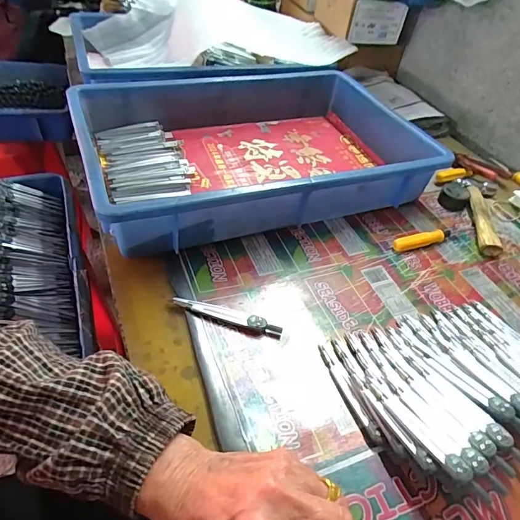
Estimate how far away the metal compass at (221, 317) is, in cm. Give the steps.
Endpoints: (171, 299), (282, 331)
Actual size: about 11.1 cm
Apparent size = sqrt((282 - 171)^2 + (331 - 299)^2) = 116 px
Focal length: about 400 px
Depth = focal length * actual size / apparent size = 400 * 11.1 / 116 = 38.3 cm
